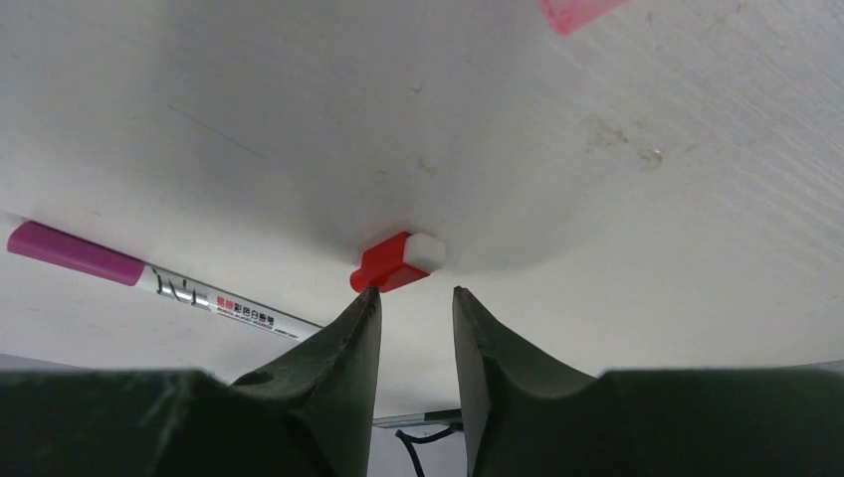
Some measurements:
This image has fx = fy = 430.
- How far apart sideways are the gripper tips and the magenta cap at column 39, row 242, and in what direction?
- left: 138 millimeters
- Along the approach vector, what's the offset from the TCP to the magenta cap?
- about 17 millimeters
